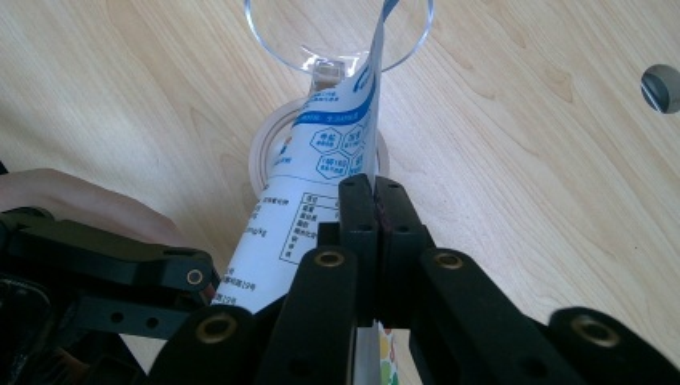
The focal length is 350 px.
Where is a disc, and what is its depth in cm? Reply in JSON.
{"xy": [661, 89], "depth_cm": 33.1}
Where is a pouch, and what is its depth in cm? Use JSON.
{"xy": [321, 161], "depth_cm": 14.5}
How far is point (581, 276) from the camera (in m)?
0.300
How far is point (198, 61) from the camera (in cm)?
28.8
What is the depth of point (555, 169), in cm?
31.0
